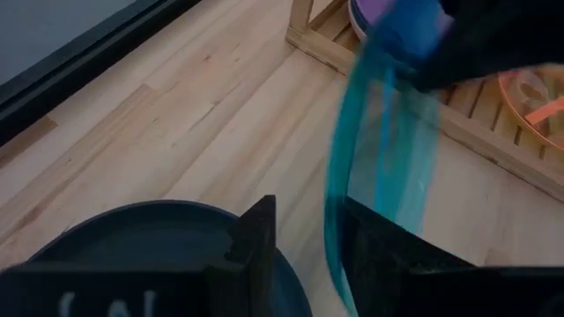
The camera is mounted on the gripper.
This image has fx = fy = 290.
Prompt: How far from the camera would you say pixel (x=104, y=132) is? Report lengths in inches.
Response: Close to 9.7 in.

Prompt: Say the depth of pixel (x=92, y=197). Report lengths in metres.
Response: Approximately 0.220 m.

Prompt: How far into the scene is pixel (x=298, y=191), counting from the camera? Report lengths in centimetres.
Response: It's about 24.7 cm away.

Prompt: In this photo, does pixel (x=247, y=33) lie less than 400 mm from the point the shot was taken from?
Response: yes

